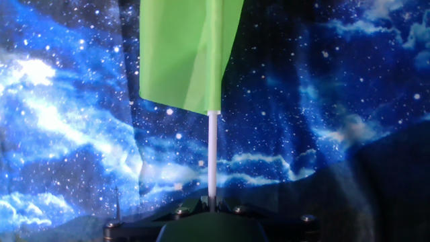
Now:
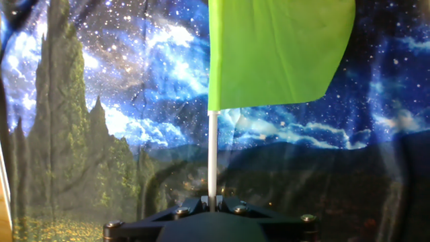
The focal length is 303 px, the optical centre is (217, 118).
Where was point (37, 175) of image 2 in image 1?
out of view
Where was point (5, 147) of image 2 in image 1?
out of view
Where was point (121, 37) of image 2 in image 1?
out of view
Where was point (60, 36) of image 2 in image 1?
out of view
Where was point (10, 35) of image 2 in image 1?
out of view
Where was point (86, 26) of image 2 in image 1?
out of view
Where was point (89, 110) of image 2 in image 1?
out of view
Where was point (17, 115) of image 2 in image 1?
out of view
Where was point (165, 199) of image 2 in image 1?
out of view
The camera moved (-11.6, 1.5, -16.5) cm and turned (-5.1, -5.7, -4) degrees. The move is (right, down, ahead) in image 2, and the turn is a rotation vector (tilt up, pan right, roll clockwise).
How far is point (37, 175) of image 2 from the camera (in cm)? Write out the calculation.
In image 1: out of view, so can't triangulate
Depth by eye: about 72.1 cm
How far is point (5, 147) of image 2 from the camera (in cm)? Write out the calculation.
In image 1: out of view, so can't triangulate
Depth by eye: about 73.4 cm
